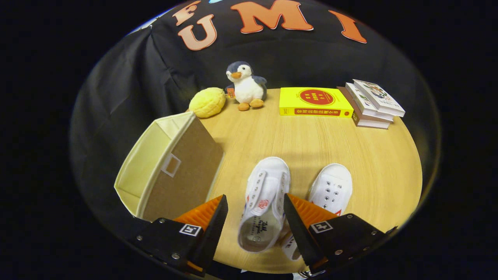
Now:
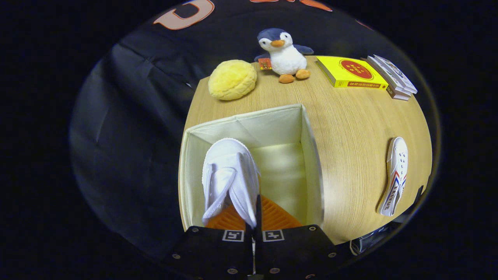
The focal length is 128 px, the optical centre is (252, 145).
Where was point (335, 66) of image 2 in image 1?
[290, 96]
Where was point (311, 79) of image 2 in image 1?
[265, 108]
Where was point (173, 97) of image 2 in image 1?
[176, 108]
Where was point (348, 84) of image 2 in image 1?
[295, 111]
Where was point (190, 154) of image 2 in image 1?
[147, 135]
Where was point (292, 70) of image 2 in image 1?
[246, 99]
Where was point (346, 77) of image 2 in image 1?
[295, 105]
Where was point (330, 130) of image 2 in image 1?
[250, 148]
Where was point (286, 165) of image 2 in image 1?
hidden
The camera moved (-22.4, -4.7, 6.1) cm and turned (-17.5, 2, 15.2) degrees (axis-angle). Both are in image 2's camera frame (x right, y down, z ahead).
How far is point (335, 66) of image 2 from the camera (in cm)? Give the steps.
In image 1: (290, 96)
Lens distortion: too large to triangulate
Depth ~ 28.4 cm
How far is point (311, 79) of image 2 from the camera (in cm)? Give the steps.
In image 1: (265, 108)
Lens distortion: too large to triangulate
Depth ~ 33.8 cm
